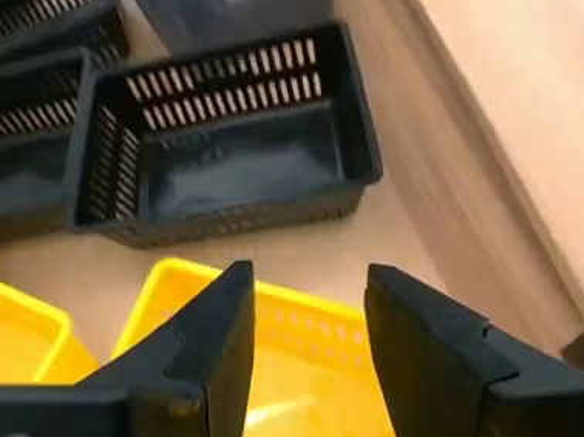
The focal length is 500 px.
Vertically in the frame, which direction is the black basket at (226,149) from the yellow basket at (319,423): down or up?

Up

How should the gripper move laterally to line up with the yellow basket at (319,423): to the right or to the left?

Right

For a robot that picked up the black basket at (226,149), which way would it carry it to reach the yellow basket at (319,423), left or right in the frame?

Right

